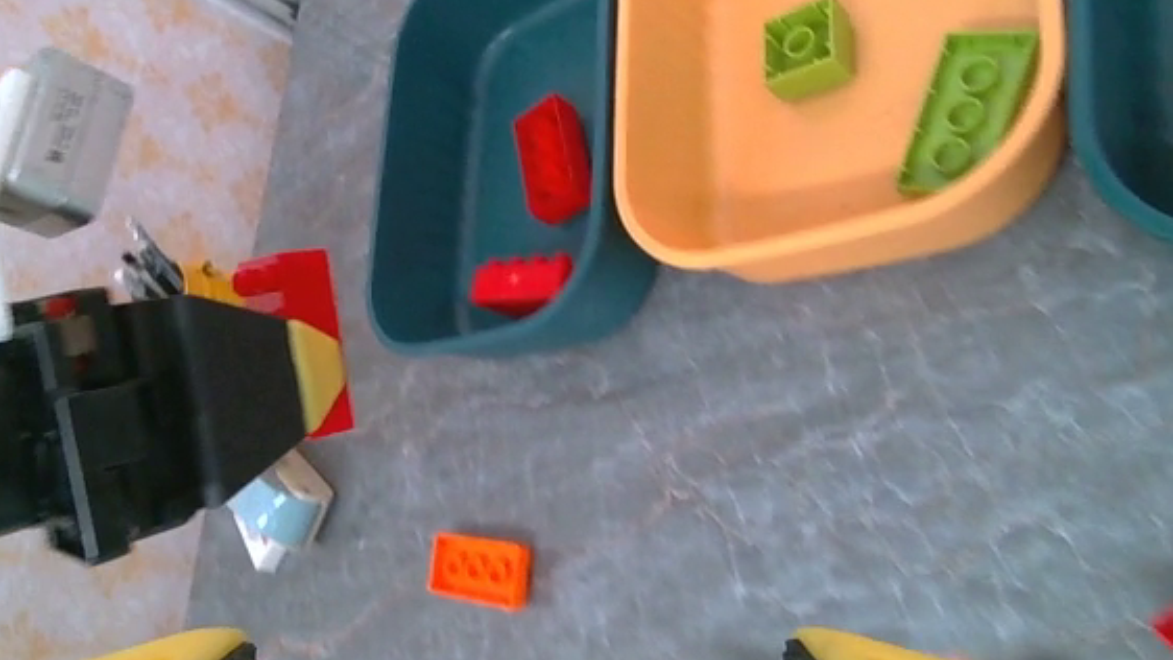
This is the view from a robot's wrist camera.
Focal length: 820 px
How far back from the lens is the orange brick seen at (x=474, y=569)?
Approximately 433 millimetres.
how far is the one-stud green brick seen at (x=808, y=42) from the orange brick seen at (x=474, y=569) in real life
My estimate is 301 millimetres.
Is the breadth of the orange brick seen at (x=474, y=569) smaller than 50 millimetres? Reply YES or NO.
YES.
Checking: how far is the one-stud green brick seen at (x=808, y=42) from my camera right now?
Looks like 353 millimetres.
